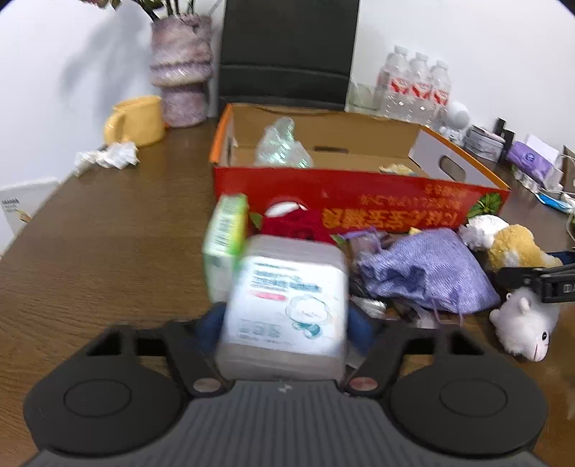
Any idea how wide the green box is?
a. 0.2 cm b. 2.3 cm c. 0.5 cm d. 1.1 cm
b
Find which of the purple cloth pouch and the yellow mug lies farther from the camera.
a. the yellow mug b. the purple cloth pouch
a
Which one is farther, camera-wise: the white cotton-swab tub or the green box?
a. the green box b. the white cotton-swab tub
a
